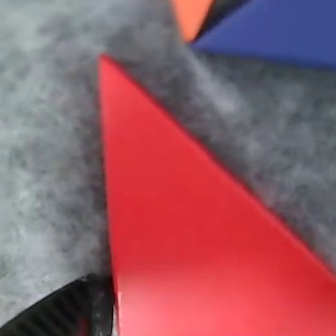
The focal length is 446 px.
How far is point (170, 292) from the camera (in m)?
0.11
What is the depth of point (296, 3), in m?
0.08
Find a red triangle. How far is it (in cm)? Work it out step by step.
Location: (198, 236)
Opposite edges: (118, 335), (252, 194)
Size in pixels = √((252 - 118)² + (335 - 194)²) = 195 px
Real size ≈ 4.8 cm
Depth = focal length × real size / size in pixels = 446 × 4.8 / 195 = 11.0 cm
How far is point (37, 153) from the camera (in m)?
0.10
